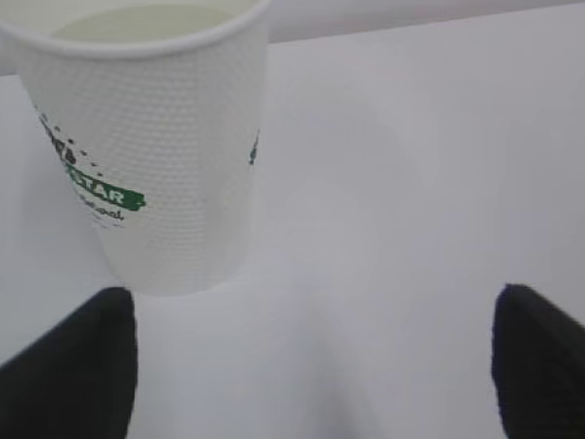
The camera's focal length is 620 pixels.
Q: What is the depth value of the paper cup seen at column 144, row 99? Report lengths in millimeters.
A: Maybe 167 mm.
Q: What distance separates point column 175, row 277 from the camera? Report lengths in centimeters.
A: 23.5 cm or so.
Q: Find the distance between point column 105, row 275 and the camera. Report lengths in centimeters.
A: 25.0 cm, roughly.
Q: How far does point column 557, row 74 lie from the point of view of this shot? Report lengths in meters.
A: 0.362 m or so.
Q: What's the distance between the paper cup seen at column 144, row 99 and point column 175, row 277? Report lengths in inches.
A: That's roughly 3.4 in.
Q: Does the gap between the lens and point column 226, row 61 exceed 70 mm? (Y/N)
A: Y.
